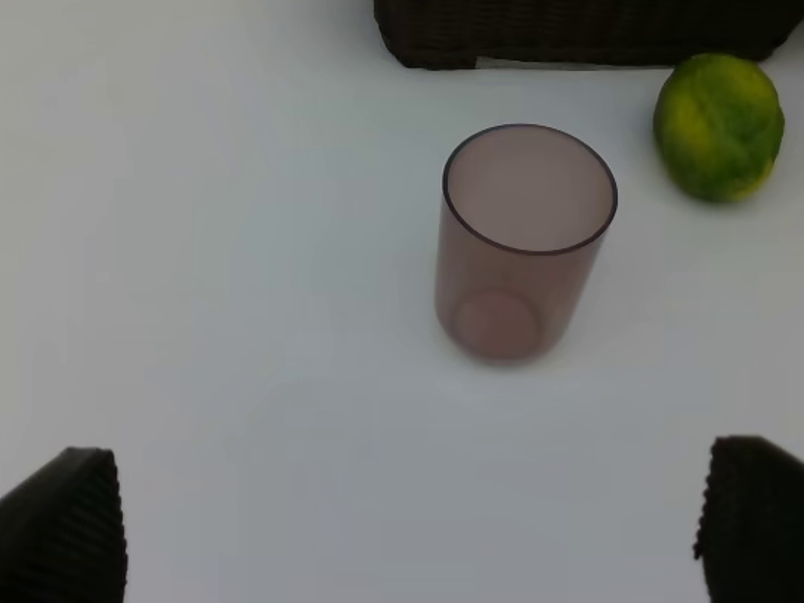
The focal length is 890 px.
Prompt: If we want the green fruit located at (720, 116) and the mauve cup less likely to touch, which way should the mauve cup be nudged sideways in the picture, right or left?
Response: Left

Prompt: To set a sponge in the opposite half of the image from the mauve cup, should the robot put it in the right or left half?
Response: Left

